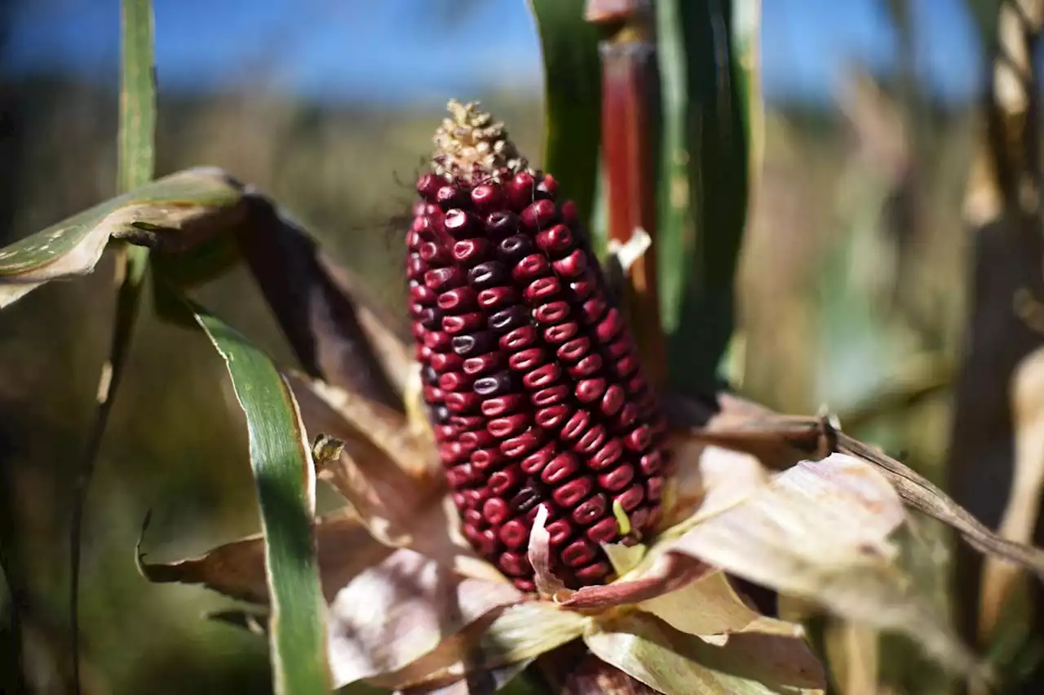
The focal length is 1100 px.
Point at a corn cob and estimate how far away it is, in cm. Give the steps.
Pixel: (524, 360)
Opposite edges: (453, 101), (587, 582)
Size in pixels = sqrt((587 - 453)^2 + (582 - 101)^2) = 499 px
True size ≈ 15.8 cm
Distance = focal length * true size / size in pixels = 1100 * 15.8 / 499 = 34.8 cm
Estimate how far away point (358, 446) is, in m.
0.383
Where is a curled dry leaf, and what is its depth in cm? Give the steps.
Pixel: (826, 548)
Opposite edges: (698, 512), (974, 662)
Size in pixels = sqrt((974 - 698)^2 + (662 - 512)^2) = 314 px
True size ≈ 7.9 cm
Distance = focal length * true size / size in pixels = 1100 * 7.9 / 314 = 27.7 cm
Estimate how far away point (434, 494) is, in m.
0.401
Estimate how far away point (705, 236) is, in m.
0.431
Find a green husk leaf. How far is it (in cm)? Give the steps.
Pixel: (280, 511)
Opposite edges: (237, 332), (316, 692)
Size in pixels = sqrt((316 - 237)^2 + (692 - 332)^2) = 369 px
True size ≈ 10.0 cm
Distance = focal length * true size / size in pixels = 1100 * 10.0 / 369 = 29.8 cm
